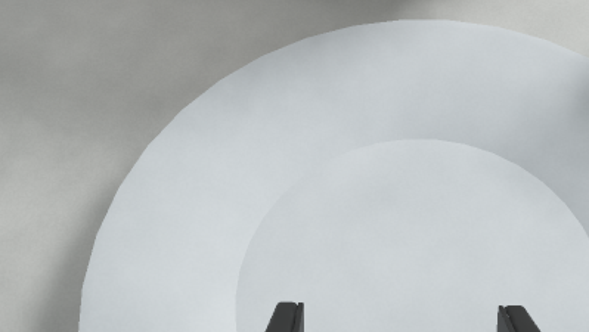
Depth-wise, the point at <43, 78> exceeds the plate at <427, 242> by six centimetres.
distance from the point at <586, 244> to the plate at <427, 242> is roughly four centimetres
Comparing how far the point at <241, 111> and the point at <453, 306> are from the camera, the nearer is the point at <453, 306>.
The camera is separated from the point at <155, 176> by twenty-three centimetres.
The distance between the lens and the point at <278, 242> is twenty-three centimetres.
